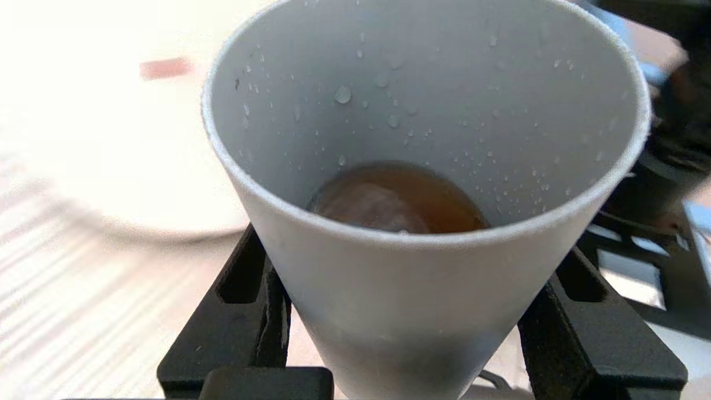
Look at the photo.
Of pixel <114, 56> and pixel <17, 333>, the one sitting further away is pixel <17, 333>.
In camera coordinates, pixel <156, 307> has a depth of 9.1 inches.
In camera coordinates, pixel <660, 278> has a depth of 14.2 inches.
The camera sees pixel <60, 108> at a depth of 7.3 inches.
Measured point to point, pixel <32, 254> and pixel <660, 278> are 20.6 inches apart.
